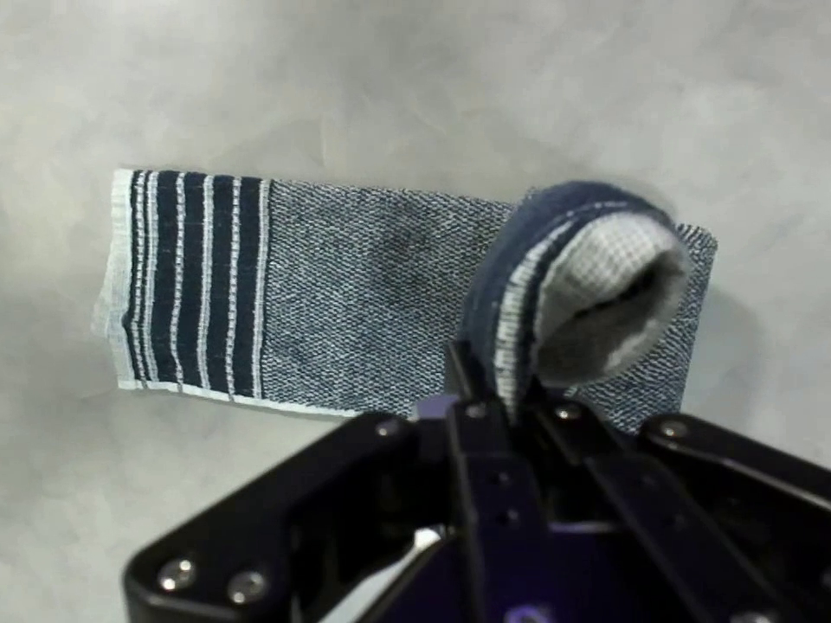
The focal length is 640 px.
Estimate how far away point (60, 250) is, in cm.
47.1
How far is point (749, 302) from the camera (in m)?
0.389
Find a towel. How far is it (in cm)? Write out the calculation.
Position in the image: (364, 295)
Edges: (105, 279), (699, 312)
Size in the image = sqrt((699 - 105)**2 + (312 - 279)**2) = 595 px
Real size ~ 39.4 cm
Depth = focal length * real size / size in the image = 640 * 39.4 / 595 = 42.4 cm
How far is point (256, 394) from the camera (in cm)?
44.1
